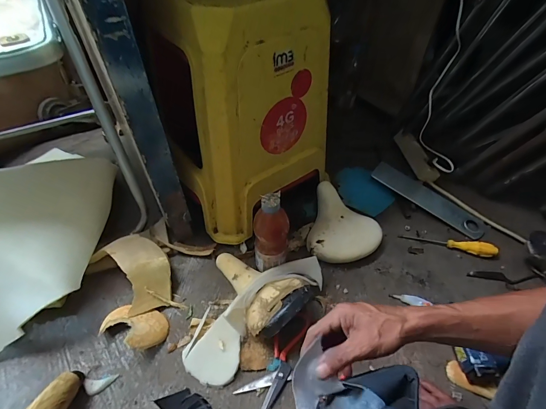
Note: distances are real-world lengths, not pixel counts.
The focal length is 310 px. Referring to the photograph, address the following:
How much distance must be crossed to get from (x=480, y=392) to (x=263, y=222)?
491mm

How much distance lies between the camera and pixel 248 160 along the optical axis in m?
0.61

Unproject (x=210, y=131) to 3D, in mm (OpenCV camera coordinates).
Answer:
(-110, -130, 547)

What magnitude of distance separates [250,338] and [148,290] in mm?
222

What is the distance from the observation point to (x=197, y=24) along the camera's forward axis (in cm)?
44.1

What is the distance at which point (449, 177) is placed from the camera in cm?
87.0

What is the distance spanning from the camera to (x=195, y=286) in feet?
2.20

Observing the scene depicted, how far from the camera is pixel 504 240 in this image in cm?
76.8

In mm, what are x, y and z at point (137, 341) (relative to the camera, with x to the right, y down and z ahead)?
(-241, 244, 547)

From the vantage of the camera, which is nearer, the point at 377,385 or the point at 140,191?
the point at 377,385

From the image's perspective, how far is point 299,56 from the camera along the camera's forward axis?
1.796ft

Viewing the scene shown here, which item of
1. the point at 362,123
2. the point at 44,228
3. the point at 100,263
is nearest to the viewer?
the point at 44,228

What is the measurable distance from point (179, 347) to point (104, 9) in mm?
554

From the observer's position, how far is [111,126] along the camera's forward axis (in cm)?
59.5

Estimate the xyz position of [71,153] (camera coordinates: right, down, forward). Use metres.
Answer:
(-0.598, -0.152, 0.916)

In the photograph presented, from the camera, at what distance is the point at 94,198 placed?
2.319 feet

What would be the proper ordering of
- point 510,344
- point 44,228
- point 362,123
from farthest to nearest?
1. point 362,123
2. point 44,228
3. point 510,344

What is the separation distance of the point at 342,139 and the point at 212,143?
1.707ft

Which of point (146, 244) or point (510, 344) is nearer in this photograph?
point (510, 344)

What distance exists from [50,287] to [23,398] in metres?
0.19

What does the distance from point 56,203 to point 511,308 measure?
2.562 feet

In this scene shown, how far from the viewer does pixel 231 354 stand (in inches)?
22.26

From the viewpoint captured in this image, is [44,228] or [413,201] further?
[413,201]
